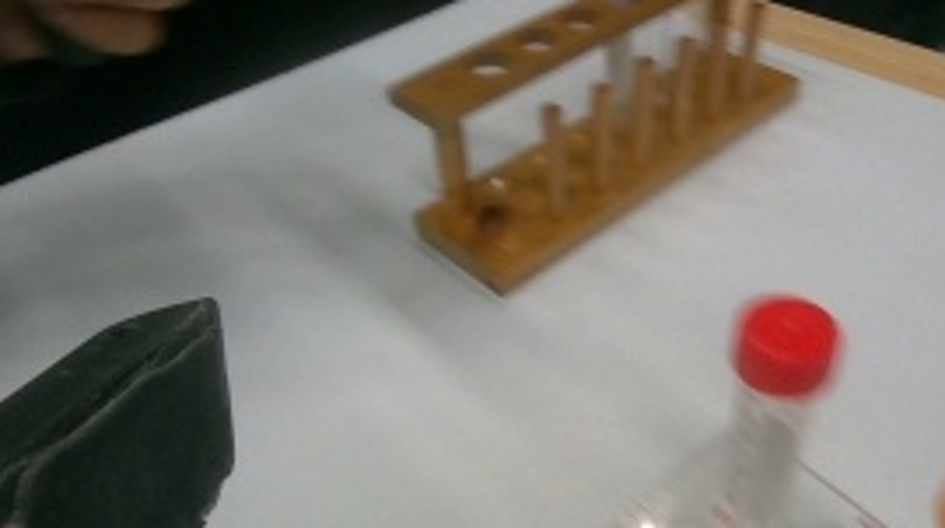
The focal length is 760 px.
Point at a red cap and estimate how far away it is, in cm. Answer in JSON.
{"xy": [785, 330], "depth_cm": 15.3}
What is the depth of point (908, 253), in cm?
35.4
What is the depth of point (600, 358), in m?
0.319
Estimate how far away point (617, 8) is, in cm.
37.3
